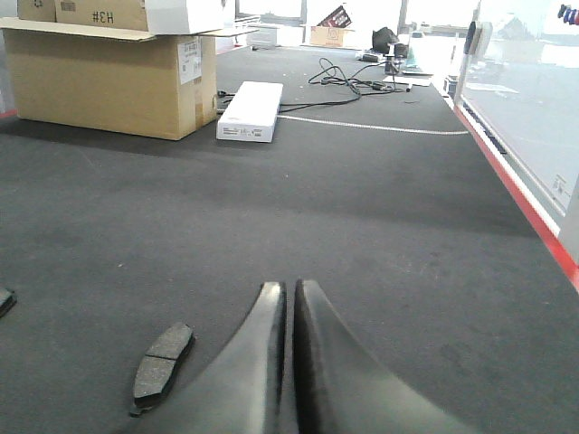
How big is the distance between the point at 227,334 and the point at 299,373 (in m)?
0.417

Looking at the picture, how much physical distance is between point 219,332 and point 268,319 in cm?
41.7

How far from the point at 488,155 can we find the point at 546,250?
0.481m

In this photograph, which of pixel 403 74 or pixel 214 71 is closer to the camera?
pixel 214 71

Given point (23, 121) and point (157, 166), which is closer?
point (157, 166)

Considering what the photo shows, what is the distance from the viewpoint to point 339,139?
3.937 ft

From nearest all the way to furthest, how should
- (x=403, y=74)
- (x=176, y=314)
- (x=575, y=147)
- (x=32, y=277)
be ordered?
(x=176, y=314)
(x=32, y=277)
(x=575, y=147)
(x=403, y=74)

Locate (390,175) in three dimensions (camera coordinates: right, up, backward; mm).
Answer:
(221, 57, -970)

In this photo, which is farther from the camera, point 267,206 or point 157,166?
point 157,166

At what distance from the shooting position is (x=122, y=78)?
1.061 meters

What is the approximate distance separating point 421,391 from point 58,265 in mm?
470

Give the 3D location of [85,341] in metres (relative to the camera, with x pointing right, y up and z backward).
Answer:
(-0.213, -0.146, -0.470)

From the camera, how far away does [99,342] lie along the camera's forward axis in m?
0.470

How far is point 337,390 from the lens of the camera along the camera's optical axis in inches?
2.89

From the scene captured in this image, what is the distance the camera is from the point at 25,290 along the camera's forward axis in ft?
1.770

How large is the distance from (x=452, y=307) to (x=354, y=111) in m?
1.046

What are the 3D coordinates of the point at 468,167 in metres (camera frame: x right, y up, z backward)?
(0.418, 0.080, -1.045)

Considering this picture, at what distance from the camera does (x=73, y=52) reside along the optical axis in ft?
3.483

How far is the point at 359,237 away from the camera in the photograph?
71.0cm

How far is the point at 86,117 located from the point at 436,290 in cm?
94.4

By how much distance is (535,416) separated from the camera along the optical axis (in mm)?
414

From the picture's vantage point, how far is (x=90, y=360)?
1.470 feet

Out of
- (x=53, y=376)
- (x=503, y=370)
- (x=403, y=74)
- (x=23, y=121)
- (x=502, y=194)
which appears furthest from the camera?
(x=403, y=74)
